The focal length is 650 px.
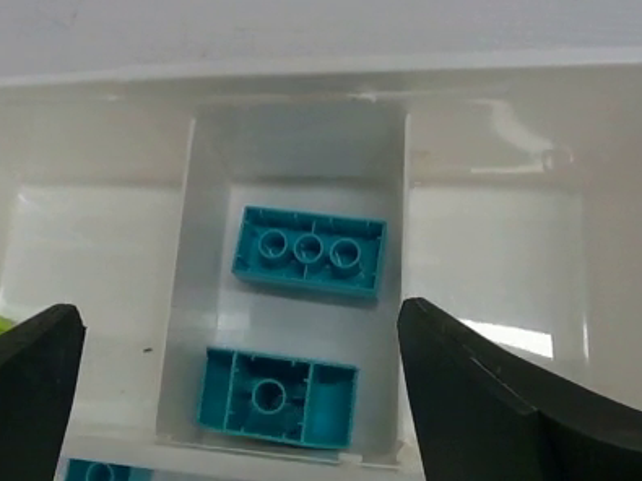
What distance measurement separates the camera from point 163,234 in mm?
318

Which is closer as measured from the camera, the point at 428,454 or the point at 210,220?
the point at 428,454

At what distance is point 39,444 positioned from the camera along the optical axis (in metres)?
0.12

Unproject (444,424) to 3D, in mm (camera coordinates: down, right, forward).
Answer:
(32, 21, 114)

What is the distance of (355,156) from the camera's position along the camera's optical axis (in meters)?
0.29

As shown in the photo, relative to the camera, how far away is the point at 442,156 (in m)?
0.28

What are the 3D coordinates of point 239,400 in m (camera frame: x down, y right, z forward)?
(0.062, -0.032, 0.249)

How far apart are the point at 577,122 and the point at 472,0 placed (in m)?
0.12

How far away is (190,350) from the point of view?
0.844 feet

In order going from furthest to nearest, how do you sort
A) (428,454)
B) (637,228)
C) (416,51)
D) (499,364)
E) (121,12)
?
(121,12) → (416,51) → (637,228) → (428,454) → (499,364)

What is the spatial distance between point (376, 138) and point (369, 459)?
134 millimetres

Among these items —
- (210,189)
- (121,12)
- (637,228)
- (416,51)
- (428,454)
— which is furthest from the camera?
(121,12)

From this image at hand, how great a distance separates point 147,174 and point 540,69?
0.19 metres

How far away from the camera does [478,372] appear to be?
0.326 feet

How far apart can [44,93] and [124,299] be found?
108 millimetres

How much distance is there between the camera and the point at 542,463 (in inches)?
3.00

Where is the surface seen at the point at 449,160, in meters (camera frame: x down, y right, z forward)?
(-0.035, 0.055, 0.284)

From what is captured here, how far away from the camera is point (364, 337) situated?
28.8cm

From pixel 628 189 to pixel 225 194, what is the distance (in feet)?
0.55

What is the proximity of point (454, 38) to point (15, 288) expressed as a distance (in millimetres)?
260

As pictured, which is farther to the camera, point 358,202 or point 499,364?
point 358,202

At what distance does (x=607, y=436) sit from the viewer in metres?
0.07

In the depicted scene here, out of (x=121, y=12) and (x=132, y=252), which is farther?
(x=121, y=12)
